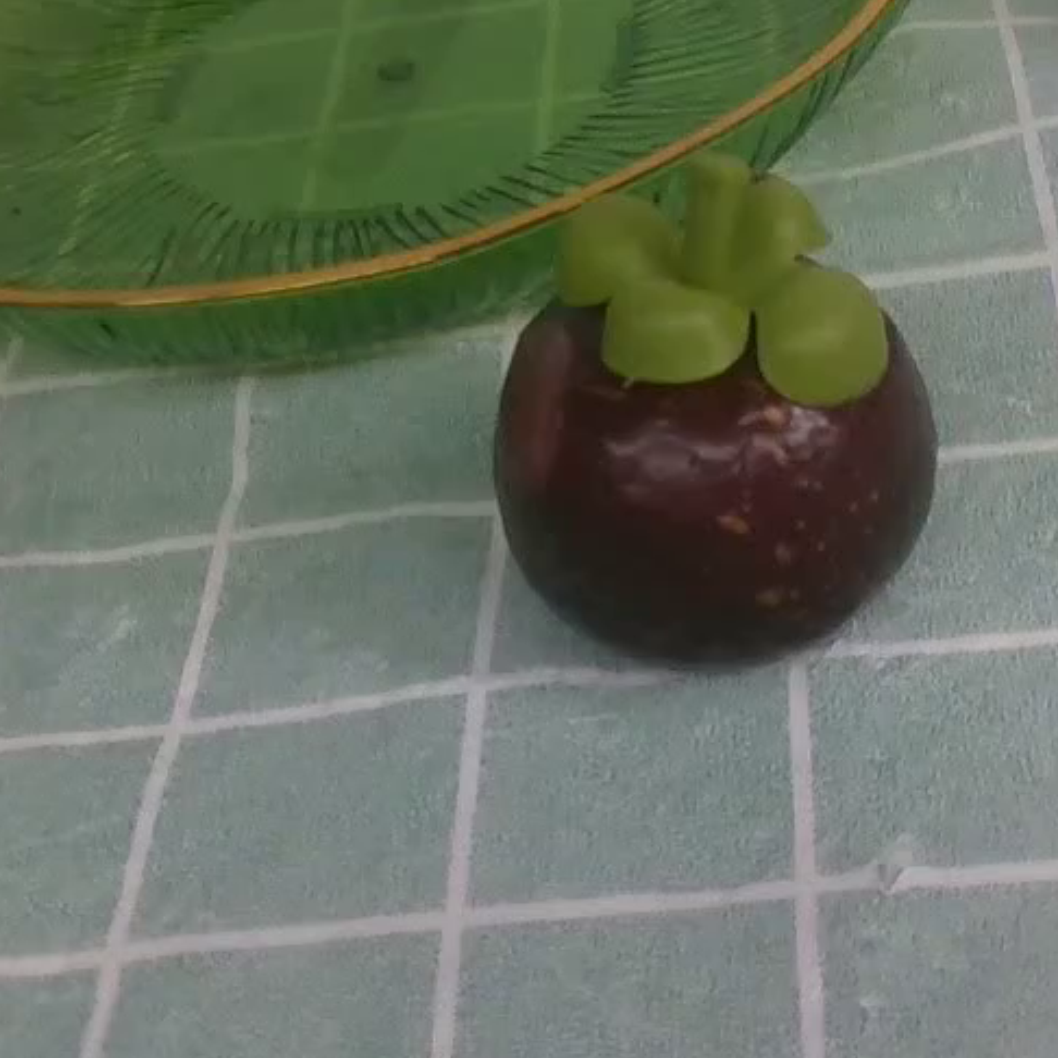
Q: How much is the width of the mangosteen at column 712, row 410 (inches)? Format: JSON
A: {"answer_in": 2.3}
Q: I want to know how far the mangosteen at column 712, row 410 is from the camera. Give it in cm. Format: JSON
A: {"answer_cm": 25.4}
